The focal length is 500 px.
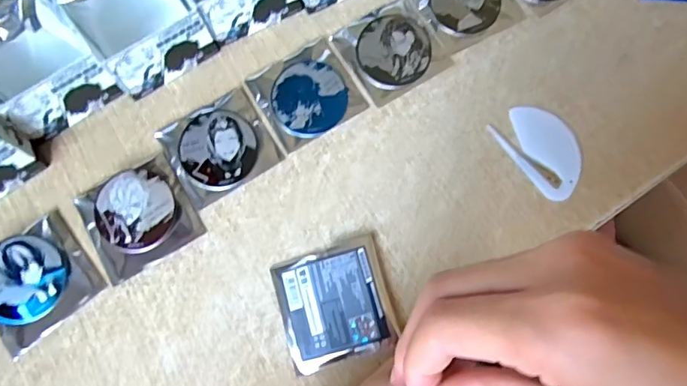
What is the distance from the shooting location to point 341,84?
1.200 feet

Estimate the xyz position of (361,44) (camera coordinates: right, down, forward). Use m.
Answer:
(0.014, -0.113, 0.374)

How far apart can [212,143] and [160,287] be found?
104mm

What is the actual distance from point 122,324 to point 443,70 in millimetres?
287

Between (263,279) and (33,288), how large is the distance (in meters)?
0.150

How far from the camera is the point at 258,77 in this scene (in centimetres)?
37.2

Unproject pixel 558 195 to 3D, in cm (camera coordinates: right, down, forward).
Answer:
(14.7, 0.2, 34.1)

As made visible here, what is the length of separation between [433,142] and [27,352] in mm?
304

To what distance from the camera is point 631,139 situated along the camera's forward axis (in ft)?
1.156

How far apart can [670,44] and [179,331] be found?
41.4 centimetres

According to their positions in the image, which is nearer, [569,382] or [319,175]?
[569,382]

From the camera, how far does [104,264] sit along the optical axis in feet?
1.132

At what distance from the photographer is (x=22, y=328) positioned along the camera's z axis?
13.18 inches

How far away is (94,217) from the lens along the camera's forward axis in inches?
13.72

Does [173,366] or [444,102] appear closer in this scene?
[173,366]

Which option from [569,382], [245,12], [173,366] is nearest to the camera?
[569,382]

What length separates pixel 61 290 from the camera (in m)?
0.341

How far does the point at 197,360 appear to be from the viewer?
328 millimetres

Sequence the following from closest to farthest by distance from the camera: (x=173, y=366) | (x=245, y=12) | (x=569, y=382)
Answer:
(x=569, y=382), (x=173, y=366), (x=245, y=12)

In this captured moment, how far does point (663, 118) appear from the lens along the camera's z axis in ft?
1.170

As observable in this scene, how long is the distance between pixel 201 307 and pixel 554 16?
1.112 feet

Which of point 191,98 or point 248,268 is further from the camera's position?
point 191,98

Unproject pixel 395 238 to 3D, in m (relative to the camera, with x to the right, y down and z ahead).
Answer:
(0.035, 0.031, 0.341)
